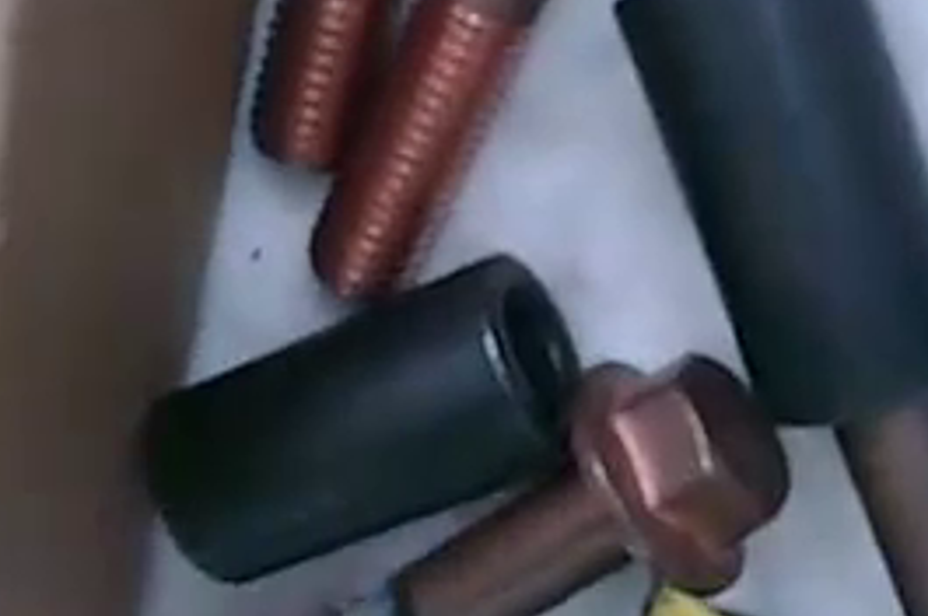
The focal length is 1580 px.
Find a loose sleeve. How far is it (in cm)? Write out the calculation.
Position in the image: (355, 421)
Endpoints: (154, 502), (571, 349)
Apparent size = √((571 − 154)² + (502 − 349)²) = 444 px
Actual size ≈ 4.1 cm
Distance = focal length × actual size ÷ apparent size = 1580 × 4.1 ÷ 444 = 14.6 cm
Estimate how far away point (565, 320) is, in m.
0.145
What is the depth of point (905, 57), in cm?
13.2
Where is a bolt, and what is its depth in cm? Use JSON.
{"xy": [667, 474], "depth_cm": 12.8}
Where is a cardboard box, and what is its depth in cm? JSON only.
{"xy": [40, 134], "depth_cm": 11.1}
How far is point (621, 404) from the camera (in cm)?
13.1
